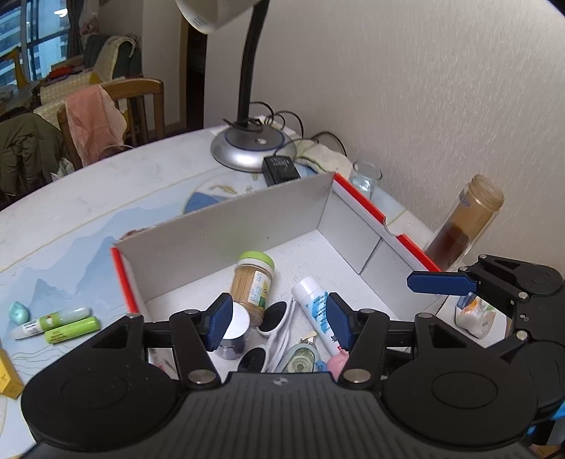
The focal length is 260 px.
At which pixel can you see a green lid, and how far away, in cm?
(257, 257), 30.4 cm

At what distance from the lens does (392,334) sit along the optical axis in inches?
3.64

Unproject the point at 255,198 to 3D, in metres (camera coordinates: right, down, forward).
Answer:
(-0.026, -0.041, 0.288)

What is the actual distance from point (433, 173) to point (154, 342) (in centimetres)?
56.7

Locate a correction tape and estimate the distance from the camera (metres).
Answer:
[300, 358], 0.261 metres

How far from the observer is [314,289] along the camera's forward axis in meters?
0.300

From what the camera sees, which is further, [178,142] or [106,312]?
[178,142]

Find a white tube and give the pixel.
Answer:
(318, 311)

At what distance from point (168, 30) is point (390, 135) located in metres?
1.835

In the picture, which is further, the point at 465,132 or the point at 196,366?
the point at 465,132

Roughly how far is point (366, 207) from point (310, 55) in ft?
1.631

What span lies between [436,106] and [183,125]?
210.9 cm

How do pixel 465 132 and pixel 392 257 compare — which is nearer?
pixel 392 257

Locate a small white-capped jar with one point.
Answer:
[235,330]

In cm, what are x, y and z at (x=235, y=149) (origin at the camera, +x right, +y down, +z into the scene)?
(-8.5, -16.7, 49.1)

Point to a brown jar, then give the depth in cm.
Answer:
(466, 222), 29.9 cm

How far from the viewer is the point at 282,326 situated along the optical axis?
29.2 cm

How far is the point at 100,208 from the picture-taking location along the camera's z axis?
376 mm

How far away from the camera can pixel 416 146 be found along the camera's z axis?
0.484m

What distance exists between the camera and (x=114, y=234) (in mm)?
346

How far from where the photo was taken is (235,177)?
1.575 ft

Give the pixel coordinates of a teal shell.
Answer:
[18, 313]

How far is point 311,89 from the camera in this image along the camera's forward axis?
61.3 centimetres
